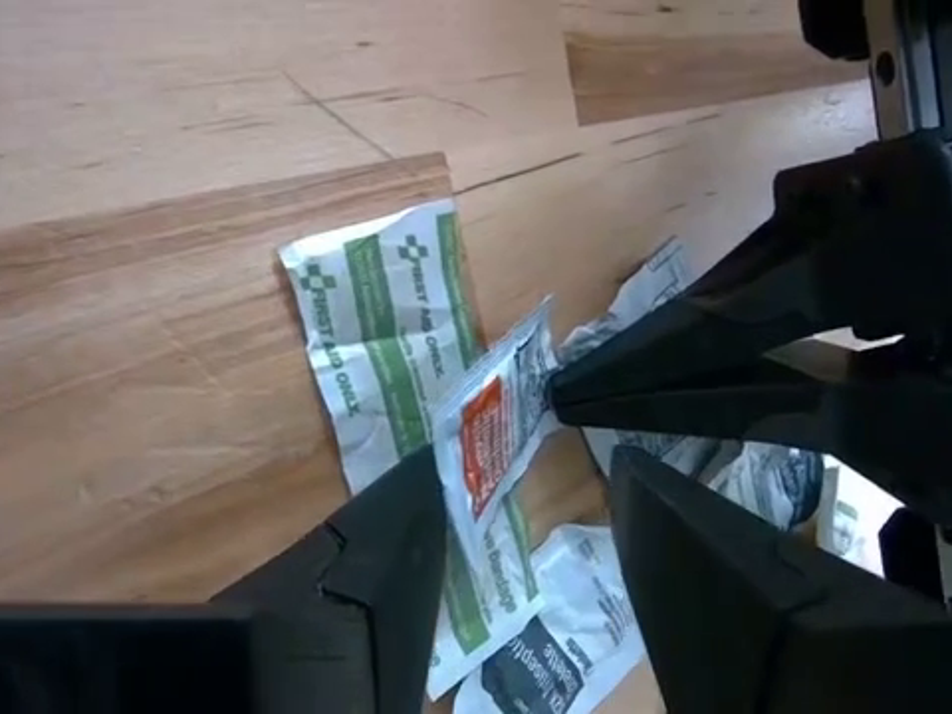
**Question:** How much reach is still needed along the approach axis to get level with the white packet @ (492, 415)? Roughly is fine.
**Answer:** 2 centimetres

